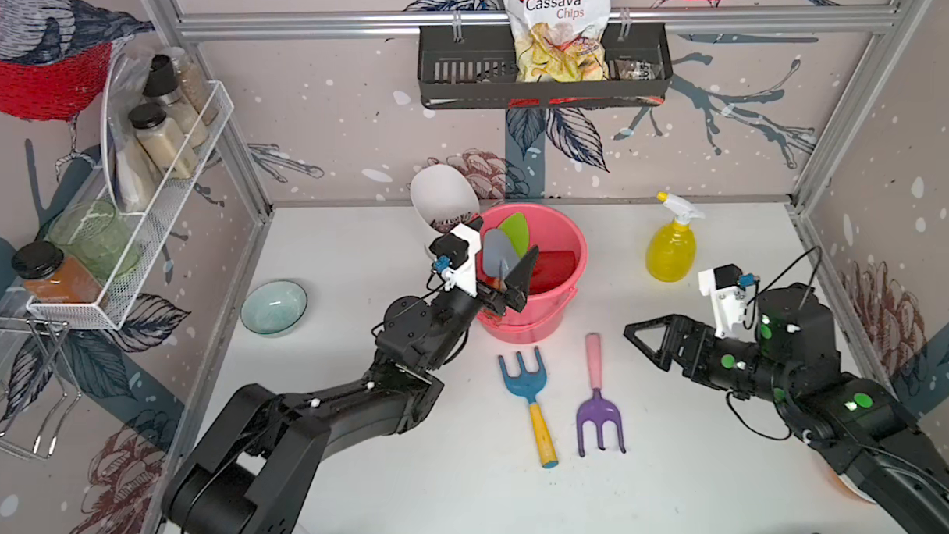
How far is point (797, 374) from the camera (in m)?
0.559
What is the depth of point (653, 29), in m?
0.928
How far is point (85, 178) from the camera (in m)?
0.761
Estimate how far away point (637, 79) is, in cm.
91.3
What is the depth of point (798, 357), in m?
0.561
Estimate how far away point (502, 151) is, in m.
1.202
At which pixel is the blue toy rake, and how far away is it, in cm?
(530, 386), 93.6 cm
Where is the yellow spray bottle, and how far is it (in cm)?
(670, 250), 111.3 cm
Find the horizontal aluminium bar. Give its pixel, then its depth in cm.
(416, 26), 92.8 cm
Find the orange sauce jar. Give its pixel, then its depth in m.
(68, 282), 0.623 m
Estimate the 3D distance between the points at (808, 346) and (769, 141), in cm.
77.0
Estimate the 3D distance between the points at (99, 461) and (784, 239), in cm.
127.6
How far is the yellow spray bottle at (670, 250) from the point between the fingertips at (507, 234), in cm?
46.5
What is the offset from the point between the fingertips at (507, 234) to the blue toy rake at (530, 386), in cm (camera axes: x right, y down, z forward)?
3.8, 24.6, 15.8
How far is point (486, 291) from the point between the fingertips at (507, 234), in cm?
9.9
